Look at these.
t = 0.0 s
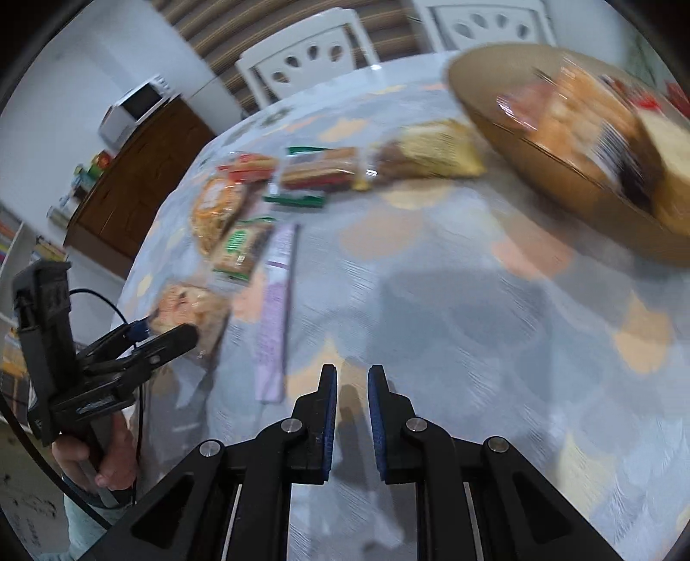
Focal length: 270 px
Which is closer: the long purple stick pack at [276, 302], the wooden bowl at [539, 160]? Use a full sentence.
Of the long purple stick pack at [276, 302] and the wooden bowl at [539, 160], the one in front from the camera's view is the wooden bowl.

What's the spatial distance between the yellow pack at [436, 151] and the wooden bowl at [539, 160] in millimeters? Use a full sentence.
The vector from the yellow pack at [436, 151] to the wooden bowl at [539, 160] has a length of 84 mm.

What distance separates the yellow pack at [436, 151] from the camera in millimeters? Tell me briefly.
The depth of the yellow pack at [436, 151] is 149 mm.

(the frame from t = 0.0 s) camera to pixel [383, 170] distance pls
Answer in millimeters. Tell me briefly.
The range from the camera to pixel [383, 170] is 172 mm.

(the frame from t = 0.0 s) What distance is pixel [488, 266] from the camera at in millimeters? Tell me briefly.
Pixel [488, 266] lies at roughly 132 mm from the camera.

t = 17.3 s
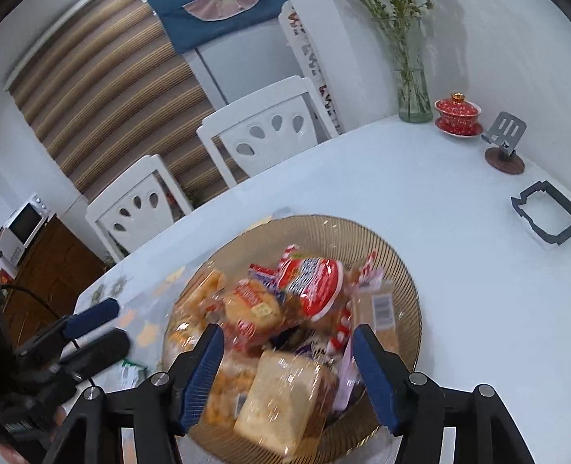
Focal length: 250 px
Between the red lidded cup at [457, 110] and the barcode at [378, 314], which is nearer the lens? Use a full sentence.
Comparing the barcode at [378, 314] with the red lidded cup at [457, 110], the nearer to the camera is the barcode.

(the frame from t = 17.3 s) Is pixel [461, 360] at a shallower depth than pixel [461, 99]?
Yep.

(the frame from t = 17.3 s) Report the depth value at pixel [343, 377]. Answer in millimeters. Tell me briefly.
The photo places pixel [343, 377] at a depth of 169 mm.

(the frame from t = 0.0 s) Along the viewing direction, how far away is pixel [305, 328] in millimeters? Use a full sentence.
From where the picture was taken, pixel [305, 328] is about 165 mm away.

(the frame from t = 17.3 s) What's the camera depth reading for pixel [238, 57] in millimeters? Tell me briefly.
The camera is separated from pixel [238, 57] by 856 mm.

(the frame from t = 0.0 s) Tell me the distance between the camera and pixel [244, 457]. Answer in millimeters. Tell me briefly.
The z-distance from the camera to pixel [244, 457] is 66 mm.

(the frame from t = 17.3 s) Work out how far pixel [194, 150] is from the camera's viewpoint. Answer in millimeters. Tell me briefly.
The depth at pixel [194, 150] is 1635 mm.

